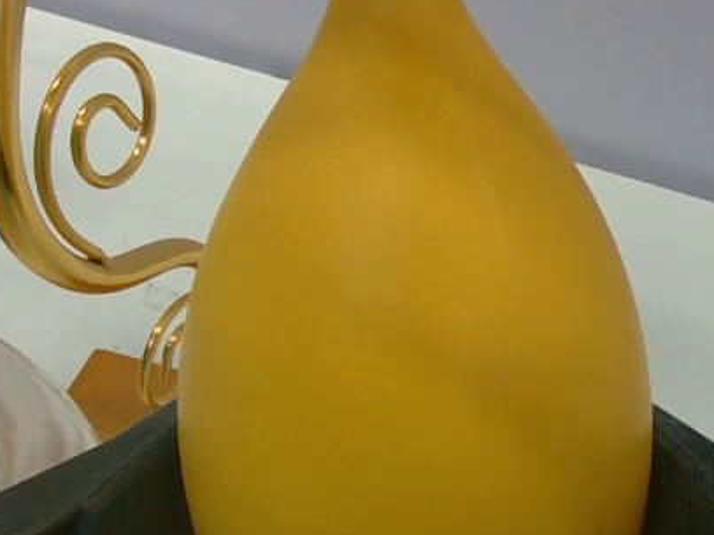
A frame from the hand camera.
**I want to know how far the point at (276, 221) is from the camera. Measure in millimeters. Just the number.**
88

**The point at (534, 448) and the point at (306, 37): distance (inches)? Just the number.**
19.8

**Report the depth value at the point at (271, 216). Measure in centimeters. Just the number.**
8.9

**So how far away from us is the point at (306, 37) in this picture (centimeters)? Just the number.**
55.1

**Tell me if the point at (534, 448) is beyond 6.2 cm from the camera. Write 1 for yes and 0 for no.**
1

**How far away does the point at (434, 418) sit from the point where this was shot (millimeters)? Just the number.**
82

